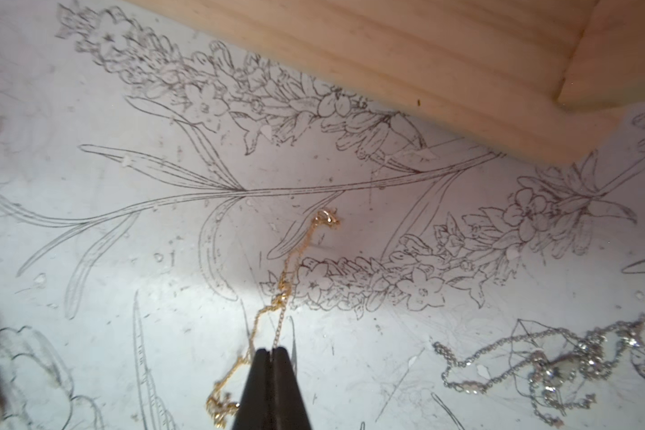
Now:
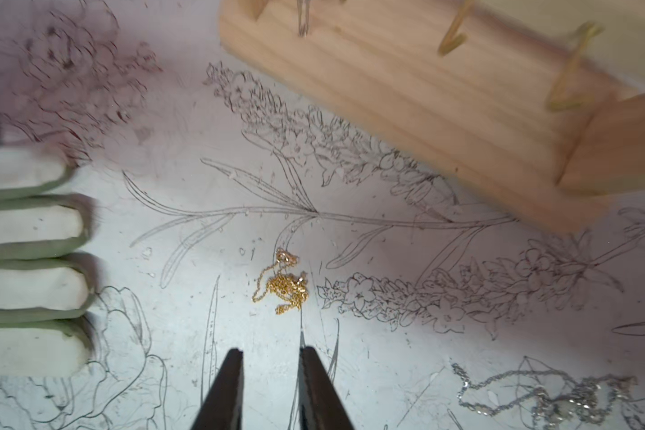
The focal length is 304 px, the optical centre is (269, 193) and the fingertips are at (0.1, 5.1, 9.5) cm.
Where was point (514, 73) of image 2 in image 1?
out of view
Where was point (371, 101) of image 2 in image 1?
[292, 23]
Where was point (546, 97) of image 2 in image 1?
out of view
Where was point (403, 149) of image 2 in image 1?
[346, 85]
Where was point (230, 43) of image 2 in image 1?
out of view
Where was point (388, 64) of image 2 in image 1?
out of view
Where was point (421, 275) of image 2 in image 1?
[386, 247]
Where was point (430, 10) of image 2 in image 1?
out of view
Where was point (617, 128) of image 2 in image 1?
[641, 1]
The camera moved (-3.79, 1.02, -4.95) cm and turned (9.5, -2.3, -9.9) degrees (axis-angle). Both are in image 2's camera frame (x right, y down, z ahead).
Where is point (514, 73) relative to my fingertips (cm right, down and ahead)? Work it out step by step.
Same point in image 1: out of view, so can't triangulate
Depth ≈ 17.7 cm
Right of the camera ≈ 14.3 cm
Down from the camera ≈ -6.5 cm
Offset = (right, down, depth) − fingertips = (14.3, -6.5, 17.7) − (0.1, 5.1, 9.5) = (14.2, -11.6, 8.2) cm
If I closed now, would that point be between the fingertips? no
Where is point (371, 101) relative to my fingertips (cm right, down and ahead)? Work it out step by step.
Same point in image 1: (292, 23)
Lens distortion: small
With the camera's turn undone = (292, 23) rotated by (-9.5, 2.3, 9.9) degrees = (325, 90)
Shift in x = 325 − 371 = -46 px
Pixels from centre = 325 − 269 = 56 px
Depth = (focal length × move right − pixels from centre × move ahead) / shift = (304 × (-3.79) − 56 × (-4.95)) / (-46) = (-1152.16 − (-277.2)) / (-46) = -874.96 / (-46) = 19.0 cm
Right of the camera ≈ 6.4 cm
Down from the camera ≈ -5.4 cm
Offset = (right, down, depth) − fingertips = (6.4, -5.4, 19.0) − (0.1, 5.1, 9.5) = (6.3, -10.5, 9.5) cm
If I closed now, would that point be between the fingertips? no
